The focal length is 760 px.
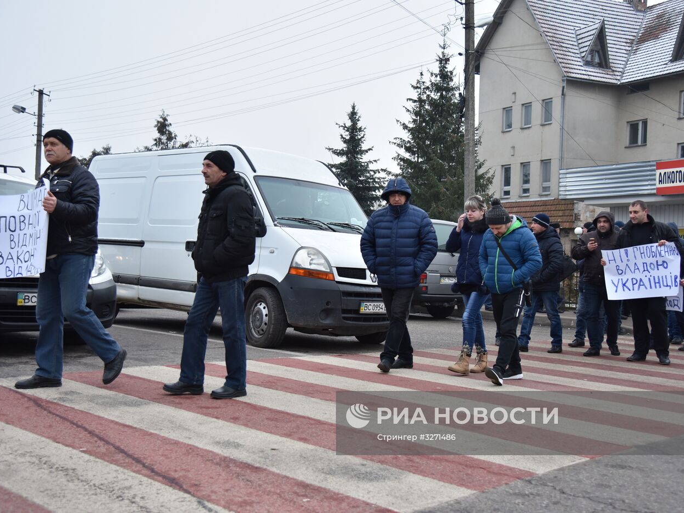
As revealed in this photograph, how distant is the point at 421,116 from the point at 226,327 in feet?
139

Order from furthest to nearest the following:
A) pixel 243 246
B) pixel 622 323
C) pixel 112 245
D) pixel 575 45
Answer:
pixel 575 45, pixel 622 323, pixel 112 245, pixel 243 246

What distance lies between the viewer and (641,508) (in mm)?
3588

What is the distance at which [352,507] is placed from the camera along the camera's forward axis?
3.48 metres

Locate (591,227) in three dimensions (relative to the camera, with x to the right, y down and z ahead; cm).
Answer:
(396, -46, 1204)

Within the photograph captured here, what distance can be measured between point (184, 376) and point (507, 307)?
3.16 m

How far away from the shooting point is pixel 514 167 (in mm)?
38603

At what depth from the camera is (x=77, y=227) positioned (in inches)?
232

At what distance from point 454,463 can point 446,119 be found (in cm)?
4323

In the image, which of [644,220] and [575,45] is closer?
[644,220]

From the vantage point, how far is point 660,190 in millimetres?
20350

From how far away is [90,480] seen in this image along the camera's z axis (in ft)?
12.2

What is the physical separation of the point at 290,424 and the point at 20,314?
3.66 m

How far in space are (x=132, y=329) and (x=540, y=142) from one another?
29.6 metres

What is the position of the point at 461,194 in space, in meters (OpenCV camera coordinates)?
(6.66, -3.43, 42.24)

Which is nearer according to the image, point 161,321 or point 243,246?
point 243,246

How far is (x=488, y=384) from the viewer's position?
7203mm

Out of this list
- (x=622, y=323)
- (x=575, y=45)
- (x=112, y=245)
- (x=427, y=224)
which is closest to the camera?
(x=427, y=224)

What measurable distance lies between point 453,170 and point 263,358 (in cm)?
3666

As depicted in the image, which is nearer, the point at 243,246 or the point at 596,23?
the point at 243,246

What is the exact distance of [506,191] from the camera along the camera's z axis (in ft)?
129

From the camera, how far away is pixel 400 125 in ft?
155

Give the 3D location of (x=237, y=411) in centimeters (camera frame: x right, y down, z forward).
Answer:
(-74, 111, 540)
